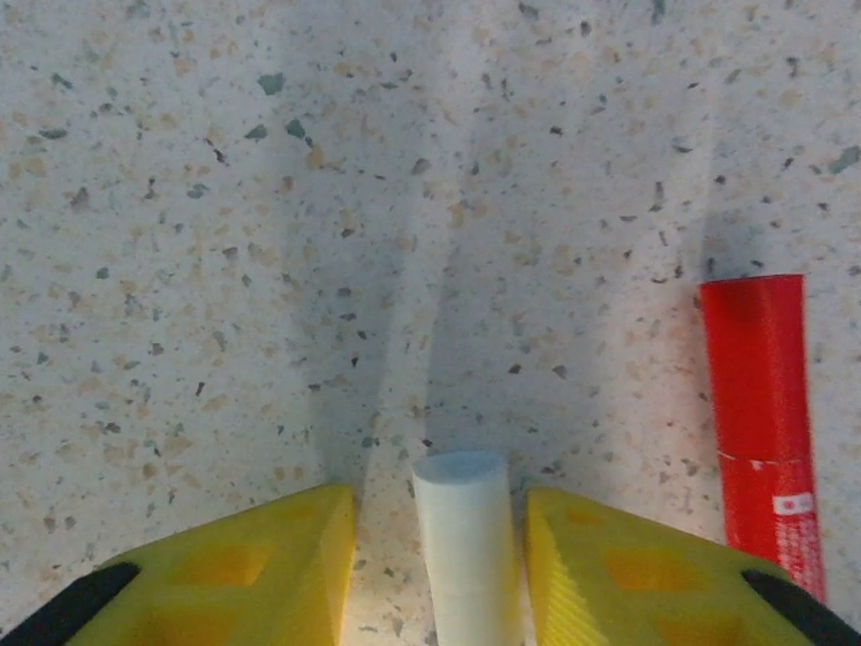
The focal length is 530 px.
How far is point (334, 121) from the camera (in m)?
0.092
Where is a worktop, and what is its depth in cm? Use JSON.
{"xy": [202, 202], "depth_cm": 9.1}
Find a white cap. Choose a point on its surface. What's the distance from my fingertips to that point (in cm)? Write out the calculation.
Where the fingertips would meet: at (437, 514), depth ≈ 9.3 cm
White cap: at (462, 525), depth ≈ 8.3 cm
Forward = object depth - fingertip depth = 8.3 - 9.3 = -1.0 cm
Right of the fingertips ≈ 0.4 cm
Down from the fingertips ≈ -0.2 cm
Total distance = sqrt(forward^2 + right^2 + down^2) = sqrt((-1.0)^2 + 0.4^2 + (-0.2)^2) = 1.1 cm
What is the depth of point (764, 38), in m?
0.098
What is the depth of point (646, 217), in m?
0.097
